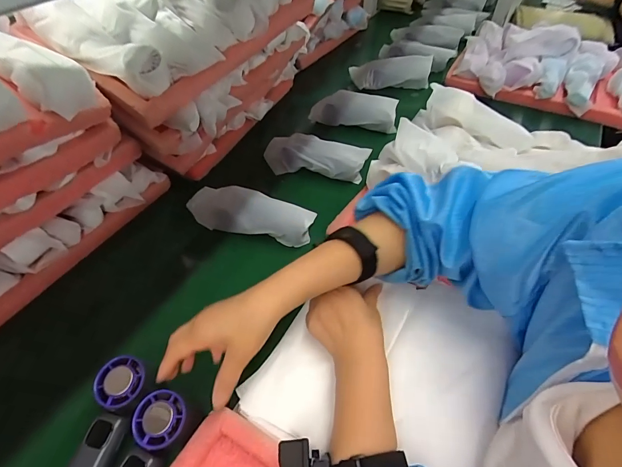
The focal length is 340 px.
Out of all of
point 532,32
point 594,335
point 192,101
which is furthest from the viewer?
point 532,32

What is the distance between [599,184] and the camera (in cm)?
26.3

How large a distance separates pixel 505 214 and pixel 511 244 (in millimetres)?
26

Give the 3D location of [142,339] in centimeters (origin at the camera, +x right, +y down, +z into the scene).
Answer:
(-32.9, 20.8, 67.3)

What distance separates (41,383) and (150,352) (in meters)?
0.17

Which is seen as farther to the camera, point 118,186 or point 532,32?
point 532,32

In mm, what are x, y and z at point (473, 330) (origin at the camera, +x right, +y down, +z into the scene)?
(186, 111, 392)

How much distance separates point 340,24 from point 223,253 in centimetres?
80.0

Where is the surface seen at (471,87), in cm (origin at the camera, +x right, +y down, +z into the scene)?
(40.3, -36.8, 86.4)

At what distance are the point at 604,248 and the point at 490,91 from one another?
747 mm

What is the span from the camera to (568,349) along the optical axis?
0.27 metres

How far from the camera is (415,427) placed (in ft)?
1.14

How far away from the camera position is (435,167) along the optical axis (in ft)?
1.74

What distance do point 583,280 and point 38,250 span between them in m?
0.63

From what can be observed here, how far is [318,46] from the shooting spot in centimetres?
102.2

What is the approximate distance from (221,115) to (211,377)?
423 mm

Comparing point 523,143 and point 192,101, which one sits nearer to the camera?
point 192,101

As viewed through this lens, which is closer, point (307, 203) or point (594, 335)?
point (594, 335)

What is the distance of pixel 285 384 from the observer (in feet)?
1.25

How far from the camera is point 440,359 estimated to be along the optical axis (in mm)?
382

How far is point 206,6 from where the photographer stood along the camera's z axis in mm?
551

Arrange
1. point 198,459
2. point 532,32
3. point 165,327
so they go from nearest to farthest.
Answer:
point 198,459
point 165,327
point 532,32

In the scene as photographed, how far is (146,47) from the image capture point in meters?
0.49
